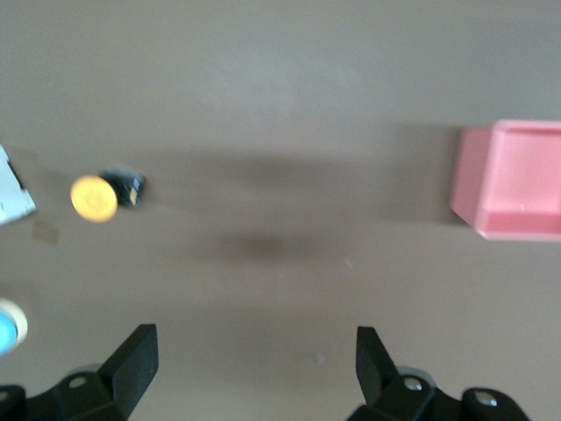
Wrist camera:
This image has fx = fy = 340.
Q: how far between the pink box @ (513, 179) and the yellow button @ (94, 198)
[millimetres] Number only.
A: 441
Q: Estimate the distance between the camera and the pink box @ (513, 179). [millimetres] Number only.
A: 385
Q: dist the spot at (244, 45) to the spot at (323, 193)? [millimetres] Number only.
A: 176
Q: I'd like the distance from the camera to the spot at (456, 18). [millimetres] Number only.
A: 342
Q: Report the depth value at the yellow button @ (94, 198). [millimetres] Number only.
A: 301
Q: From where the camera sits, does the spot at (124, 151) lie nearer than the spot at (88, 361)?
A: yes
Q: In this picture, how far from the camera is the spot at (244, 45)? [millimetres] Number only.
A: 344
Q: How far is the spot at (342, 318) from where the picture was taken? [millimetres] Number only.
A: 426
